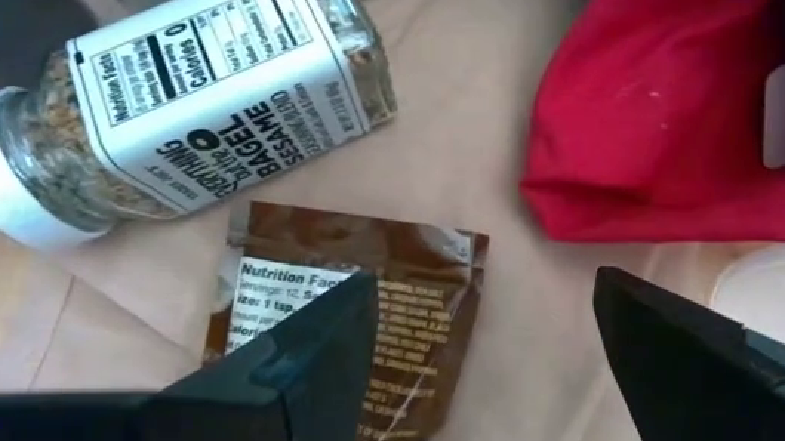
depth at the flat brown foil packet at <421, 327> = 14 cm.
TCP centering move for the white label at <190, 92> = 7 cm left, 4 cm up.
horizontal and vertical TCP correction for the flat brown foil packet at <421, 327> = 2 cm left, 2 cm down.
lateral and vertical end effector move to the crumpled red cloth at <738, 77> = 8 cm right, 4 cm up.
